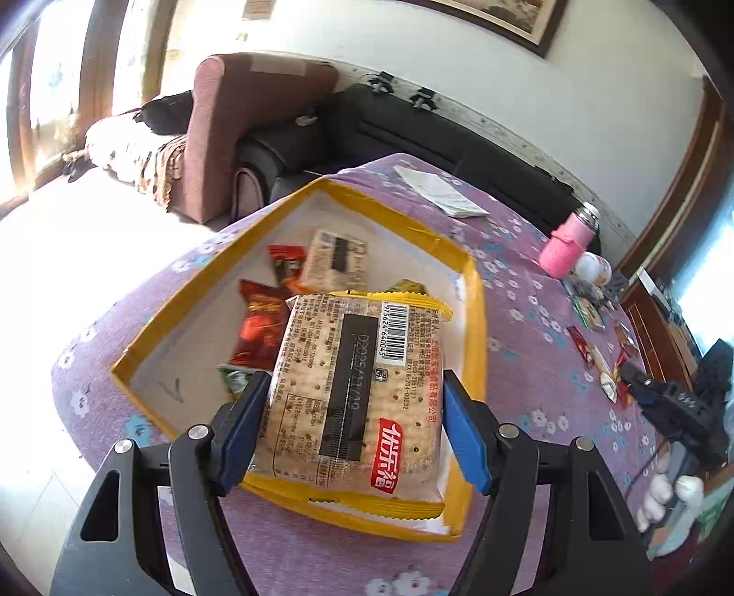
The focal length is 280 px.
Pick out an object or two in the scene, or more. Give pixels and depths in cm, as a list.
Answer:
- yellow-rimmed box (477,321): 25.9 cm
- cracker packet (353,399): 10.0 cm

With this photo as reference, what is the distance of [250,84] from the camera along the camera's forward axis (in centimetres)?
90.9

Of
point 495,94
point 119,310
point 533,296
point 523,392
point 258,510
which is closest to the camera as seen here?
point 258,510

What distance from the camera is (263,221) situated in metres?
0.238

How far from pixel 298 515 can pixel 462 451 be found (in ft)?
0.378

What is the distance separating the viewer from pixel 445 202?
0.528 metres

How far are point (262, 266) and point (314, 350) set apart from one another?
6.24 inches

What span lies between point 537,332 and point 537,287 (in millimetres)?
118

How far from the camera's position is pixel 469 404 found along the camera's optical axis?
0.289ft

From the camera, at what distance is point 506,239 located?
0.535 metres

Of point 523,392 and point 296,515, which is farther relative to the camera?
point 523,392

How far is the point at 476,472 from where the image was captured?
0.065 metres

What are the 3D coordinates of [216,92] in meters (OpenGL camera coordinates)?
(-0.557, 0.846, -0.816)

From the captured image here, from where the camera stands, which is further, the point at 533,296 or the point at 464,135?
the point at 464,135

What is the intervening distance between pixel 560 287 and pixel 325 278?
514 millimetres

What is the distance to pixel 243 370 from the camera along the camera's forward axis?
0.529 ft

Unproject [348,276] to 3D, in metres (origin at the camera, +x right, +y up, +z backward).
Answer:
(-0.004, 0.021, -0.241)

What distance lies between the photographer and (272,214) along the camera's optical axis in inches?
9.84
